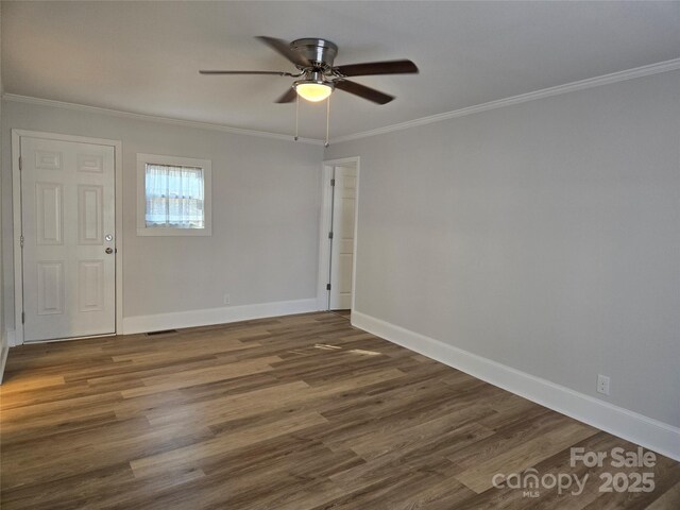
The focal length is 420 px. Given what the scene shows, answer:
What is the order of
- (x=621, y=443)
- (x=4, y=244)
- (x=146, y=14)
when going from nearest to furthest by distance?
1. (x=146, y=14)
2. (x=621, y=443)
3. (x=4, y=244)

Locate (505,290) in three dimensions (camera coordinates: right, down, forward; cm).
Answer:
(143, 31, 364)

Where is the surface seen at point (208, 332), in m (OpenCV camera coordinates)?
(-1.56, 0.91, 5.00)

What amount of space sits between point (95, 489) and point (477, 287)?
3.18 metres

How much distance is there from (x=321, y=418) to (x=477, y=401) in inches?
50.3

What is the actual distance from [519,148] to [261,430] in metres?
2.95

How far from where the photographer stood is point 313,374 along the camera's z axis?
3.80m

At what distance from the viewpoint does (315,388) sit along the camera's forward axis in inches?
138

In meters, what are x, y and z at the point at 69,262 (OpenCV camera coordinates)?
(-2.83, 0.08, 4.42)

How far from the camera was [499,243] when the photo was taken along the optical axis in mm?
3670

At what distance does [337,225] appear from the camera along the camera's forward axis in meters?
6.18

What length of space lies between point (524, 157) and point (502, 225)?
0.59 m

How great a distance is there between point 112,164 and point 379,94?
3310mm

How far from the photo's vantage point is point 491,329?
12.3 feet

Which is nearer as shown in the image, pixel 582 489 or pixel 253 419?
pixel 582 489

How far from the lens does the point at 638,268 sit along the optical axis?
278 centimetres

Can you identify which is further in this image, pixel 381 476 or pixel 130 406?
pixel 130 406

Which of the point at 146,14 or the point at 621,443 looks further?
the point at 621,443

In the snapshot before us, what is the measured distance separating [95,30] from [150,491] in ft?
8.36

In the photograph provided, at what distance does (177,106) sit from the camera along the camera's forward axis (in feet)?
13.6

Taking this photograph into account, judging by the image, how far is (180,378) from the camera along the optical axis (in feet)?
11.8

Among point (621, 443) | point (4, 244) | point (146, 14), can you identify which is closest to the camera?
point (146, 14)

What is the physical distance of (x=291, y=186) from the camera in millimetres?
5797
